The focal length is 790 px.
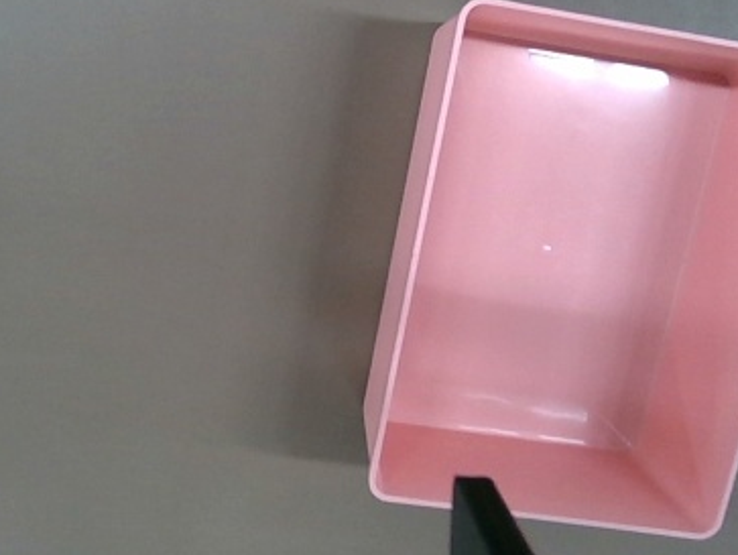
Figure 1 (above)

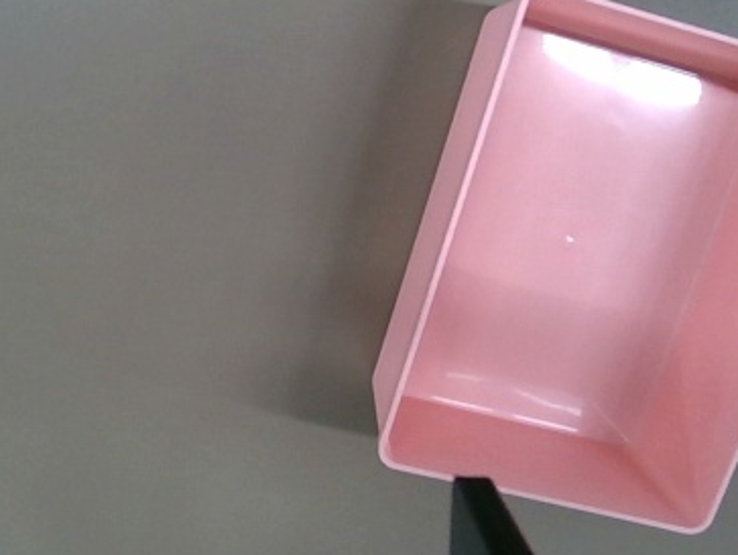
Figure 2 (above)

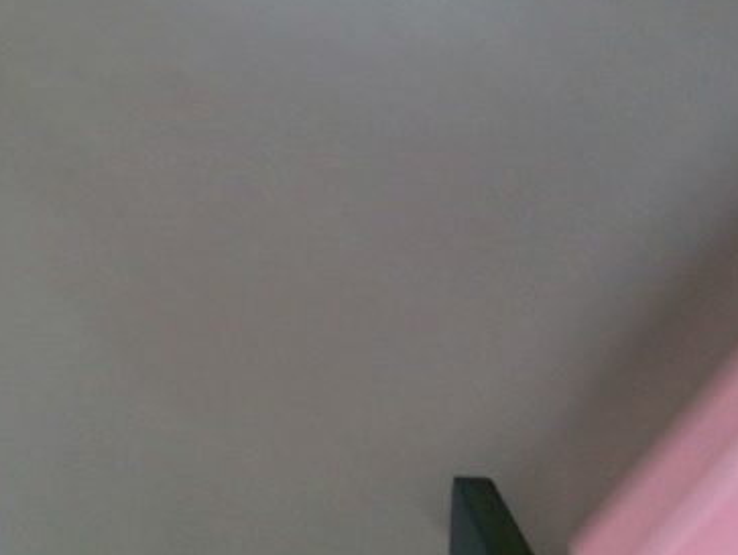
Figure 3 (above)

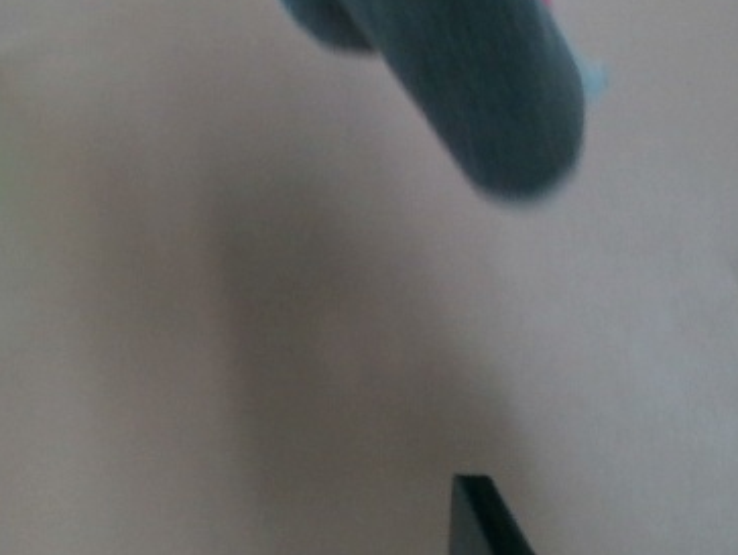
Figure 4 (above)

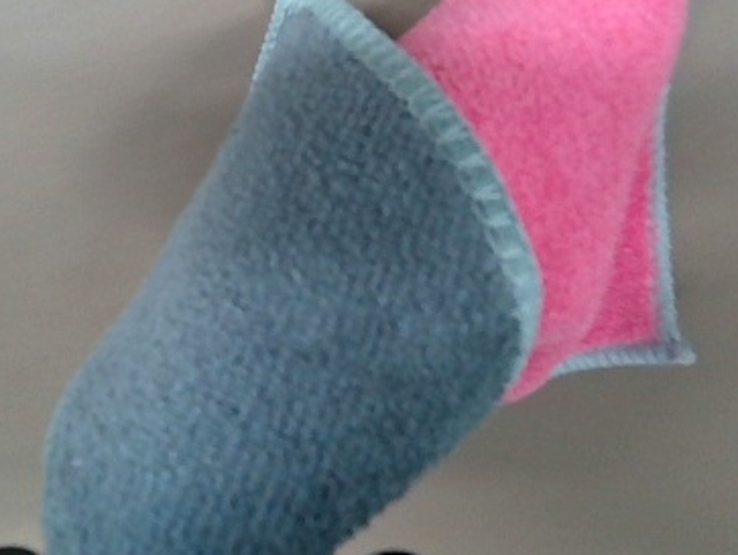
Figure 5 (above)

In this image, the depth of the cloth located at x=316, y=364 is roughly 10.4 centimeters.
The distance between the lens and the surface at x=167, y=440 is 9.9 centimeters.
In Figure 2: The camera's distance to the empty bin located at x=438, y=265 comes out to 50.7 centimeters.
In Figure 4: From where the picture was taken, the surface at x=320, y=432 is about 48.0 centimeters away.
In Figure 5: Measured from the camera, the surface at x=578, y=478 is 23.3 centimeters away.
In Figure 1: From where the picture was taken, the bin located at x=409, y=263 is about 50.5 centimeters away.
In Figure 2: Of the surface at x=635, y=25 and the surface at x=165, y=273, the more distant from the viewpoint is the surface at x=165, y=273.
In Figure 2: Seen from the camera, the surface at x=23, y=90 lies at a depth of 52.6 centimeters.
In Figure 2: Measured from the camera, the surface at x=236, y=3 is 52.9 centimeters away.
